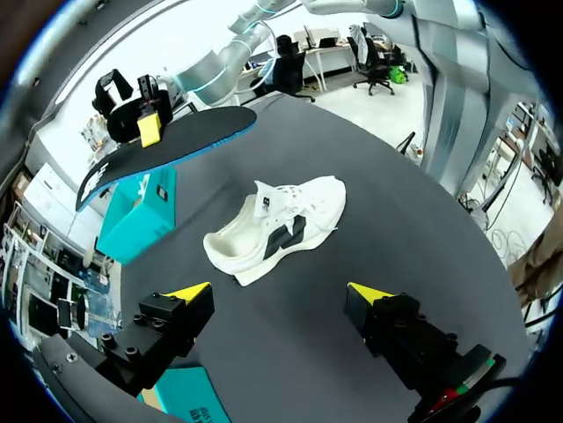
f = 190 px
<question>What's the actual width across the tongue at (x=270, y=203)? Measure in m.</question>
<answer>0.042 m</answer>
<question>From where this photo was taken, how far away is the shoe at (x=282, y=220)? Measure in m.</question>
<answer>0.294 m</answer>
